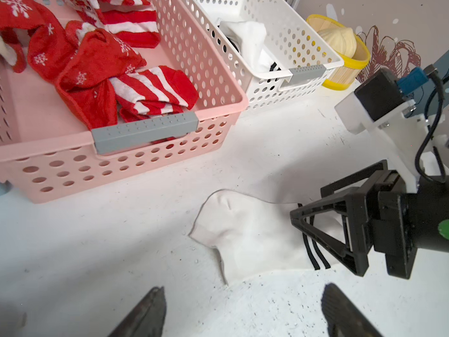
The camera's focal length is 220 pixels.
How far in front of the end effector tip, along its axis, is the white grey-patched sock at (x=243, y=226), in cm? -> 12.6 centimetres or so.
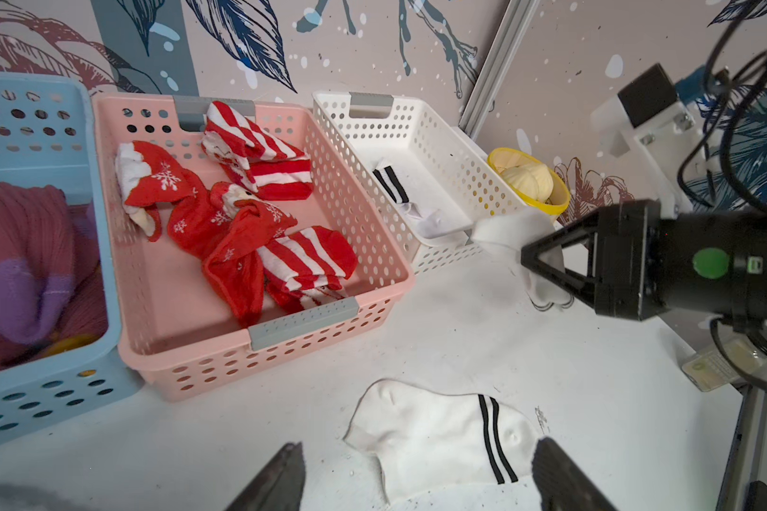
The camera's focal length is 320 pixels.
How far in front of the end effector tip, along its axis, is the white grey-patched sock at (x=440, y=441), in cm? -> 13.6 centimetres or so.
